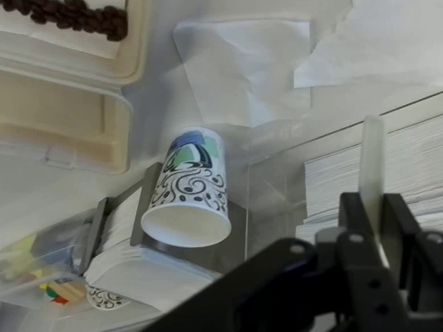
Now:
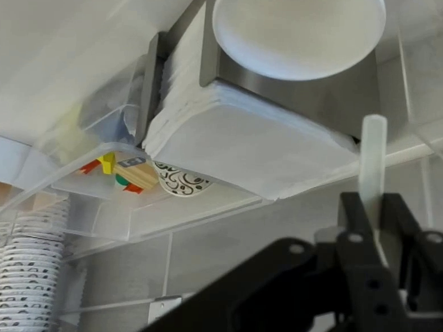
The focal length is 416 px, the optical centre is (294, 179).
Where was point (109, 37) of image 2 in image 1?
[70, 197]
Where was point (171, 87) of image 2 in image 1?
[110, 236]
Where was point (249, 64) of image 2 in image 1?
[160, 239]
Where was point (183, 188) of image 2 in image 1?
[106, 303]
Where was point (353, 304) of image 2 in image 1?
on the gripper
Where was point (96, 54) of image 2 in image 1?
[58, 205]
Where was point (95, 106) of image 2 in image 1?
[48, 239]
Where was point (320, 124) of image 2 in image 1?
[204, 269]
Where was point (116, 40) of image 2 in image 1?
[76, 199]
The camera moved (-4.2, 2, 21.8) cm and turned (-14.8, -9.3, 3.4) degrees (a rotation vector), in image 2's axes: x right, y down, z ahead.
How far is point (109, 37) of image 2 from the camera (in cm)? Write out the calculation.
Same point in image 1: (70, 197)
Lens distortion: small
Corrected for the turn = (70, 197) rotated by (14.8, 9.3, -3.4) degrees = (146, 101)
Disparity in y = 101 - 37 = 64 px
Pixels from centre = 101 - 179 = -78 px
Depth = (focal length × move down - pixels from centre × move ahead) / disparity = (416 × 2 - (-78) × 21.8) / 64 = (832 - (-1700.4)) / 64 = 2532.4 / 64 = 39.6 cm
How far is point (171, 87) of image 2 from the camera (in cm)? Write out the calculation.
Same point in image 1: (110, 236)
Lens distortion: small
Corrected for the turn = (110, 236) rotated by (14.8, 9.3, -3.4) degrees = (187, 136)
Disparity in y = 136 - 87 = 49 px
Pixels from centre = 136 - 179 = -43 px
Depth = (focal length × move down - pixels from centre × move ahead) / disparity = (416 × 2 - (-43) × 21.8) / 49 = (832 - (-937.4)) / 49 = 1769.4 / 49 = 36.1 cm
